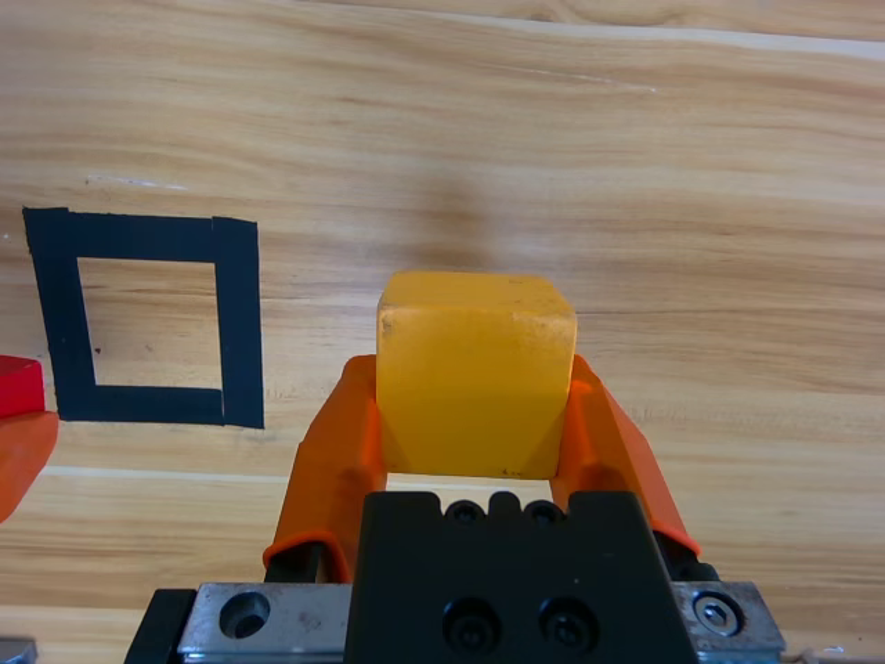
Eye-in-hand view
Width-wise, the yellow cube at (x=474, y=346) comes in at 4cm.
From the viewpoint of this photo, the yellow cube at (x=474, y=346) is 12cm away.
